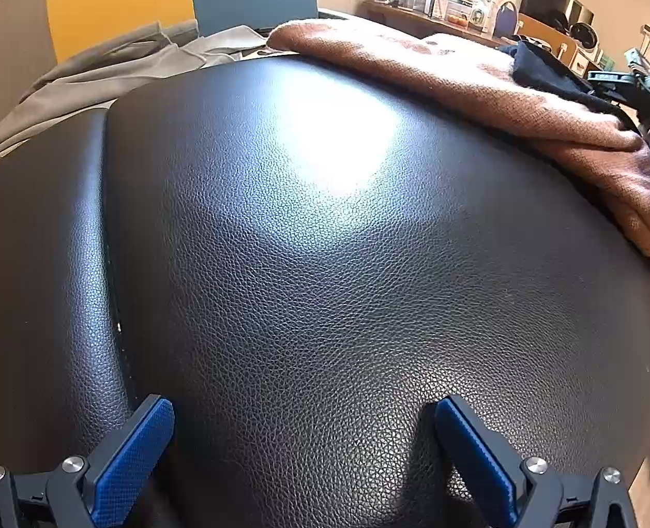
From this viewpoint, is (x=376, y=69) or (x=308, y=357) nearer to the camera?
(x=308, y=357)

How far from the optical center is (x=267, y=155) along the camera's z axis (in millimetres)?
189

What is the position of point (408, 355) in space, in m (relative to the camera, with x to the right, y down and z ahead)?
(0.032, 0.034, 0.115)

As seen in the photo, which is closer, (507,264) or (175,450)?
(175,450)

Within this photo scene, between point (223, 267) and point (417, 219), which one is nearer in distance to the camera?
point (223, 267)

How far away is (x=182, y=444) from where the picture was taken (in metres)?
0.085

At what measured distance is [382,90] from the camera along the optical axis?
0.281 m

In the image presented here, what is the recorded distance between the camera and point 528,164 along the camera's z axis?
9.03 inches

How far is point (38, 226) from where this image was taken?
5.59 inches

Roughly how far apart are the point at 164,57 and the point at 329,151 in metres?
0.646

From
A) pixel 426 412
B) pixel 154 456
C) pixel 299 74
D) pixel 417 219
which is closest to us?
pixel 154 456

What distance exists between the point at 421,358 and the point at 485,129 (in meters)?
0.251

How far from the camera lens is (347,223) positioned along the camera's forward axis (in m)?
0.156

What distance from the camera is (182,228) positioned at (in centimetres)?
14.6

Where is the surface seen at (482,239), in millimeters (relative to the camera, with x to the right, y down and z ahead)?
(86, -15, 160)

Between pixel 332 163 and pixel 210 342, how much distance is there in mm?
127

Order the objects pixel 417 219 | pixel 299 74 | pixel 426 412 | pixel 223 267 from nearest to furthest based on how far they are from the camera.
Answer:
pixel 426 412
pixel 223 267
pixel 417 219
pixel 299 74

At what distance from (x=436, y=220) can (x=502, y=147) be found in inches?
5.90

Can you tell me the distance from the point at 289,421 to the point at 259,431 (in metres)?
0.010

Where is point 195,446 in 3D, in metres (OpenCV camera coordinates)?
(-0.042, 0.059, 0.085)

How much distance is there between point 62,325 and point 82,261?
0.126ft

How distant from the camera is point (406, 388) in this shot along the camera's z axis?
107mm

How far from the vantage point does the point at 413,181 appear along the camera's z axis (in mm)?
185
